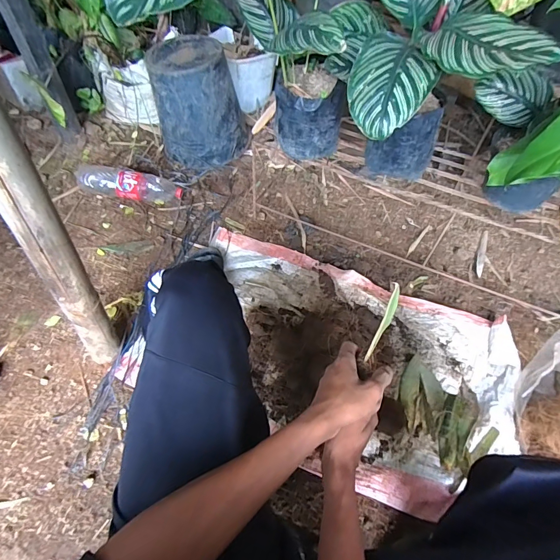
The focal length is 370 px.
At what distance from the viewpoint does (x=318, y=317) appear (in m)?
0.807

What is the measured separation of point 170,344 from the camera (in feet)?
1.267

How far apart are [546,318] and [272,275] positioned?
2.439 feet

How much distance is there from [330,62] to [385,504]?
845 mm

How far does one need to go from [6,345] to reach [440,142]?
1580 mm

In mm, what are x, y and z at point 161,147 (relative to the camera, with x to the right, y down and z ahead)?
(-455, -507, 1403)

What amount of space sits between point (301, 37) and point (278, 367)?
66.2 centimetres

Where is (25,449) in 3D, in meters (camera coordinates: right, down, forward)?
(-0.502, 0.335, 0.722)

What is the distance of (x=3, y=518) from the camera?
0.651 m

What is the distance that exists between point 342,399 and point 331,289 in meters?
0.588

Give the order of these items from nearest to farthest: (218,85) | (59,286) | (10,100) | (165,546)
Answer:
(165,546), (59,286), (218,85), (10,100)

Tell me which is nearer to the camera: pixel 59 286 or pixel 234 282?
pixel 59 286

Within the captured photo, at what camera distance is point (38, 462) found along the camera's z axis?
2.329 ft

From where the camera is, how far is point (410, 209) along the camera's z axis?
48.23 inches

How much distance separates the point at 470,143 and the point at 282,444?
4.788ft

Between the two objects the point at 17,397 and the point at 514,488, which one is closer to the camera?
the point at 514,488

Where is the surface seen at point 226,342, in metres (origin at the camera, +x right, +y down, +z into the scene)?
(-0.060, 0.069, 0.406)

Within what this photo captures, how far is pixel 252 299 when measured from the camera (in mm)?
954

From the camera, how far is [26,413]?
0.764 m

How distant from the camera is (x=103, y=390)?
2.564 ft

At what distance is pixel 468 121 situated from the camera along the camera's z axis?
151.6 centimetres

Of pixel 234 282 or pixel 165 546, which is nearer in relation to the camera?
pixel 165 546

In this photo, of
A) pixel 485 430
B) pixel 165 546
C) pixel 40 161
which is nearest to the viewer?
pixel 165 546
